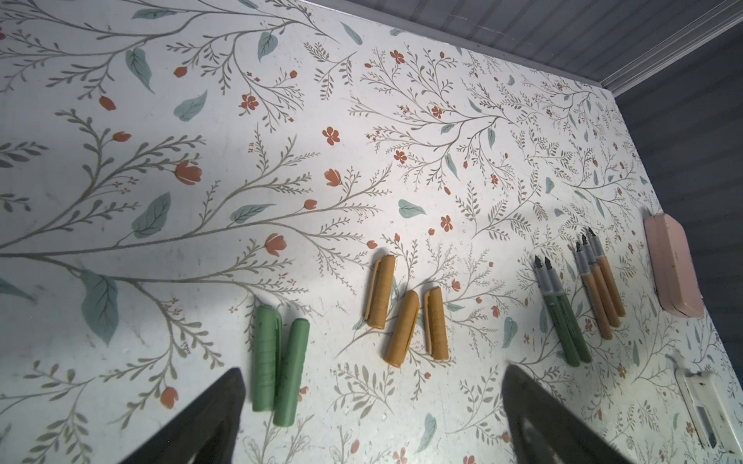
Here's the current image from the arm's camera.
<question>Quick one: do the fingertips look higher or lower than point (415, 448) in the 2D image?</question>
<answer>Higher</answer>
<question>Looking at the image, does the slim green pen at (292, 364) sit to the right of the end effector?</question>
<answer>No</answer>
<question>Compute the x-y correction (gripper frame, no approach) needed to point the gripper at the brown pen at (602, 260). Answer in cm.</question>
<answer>right: 33.0 and down: 11.2</answer>
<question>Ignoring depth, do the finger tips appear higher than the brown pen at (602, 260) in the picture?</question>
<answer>No</answer>
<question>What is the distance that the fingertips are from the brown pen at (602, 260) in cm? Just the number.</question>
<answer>42.9</answer>
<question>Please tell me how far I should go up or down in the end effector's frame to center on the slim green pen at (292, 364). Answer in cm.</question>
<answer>down: 5.7</answer>
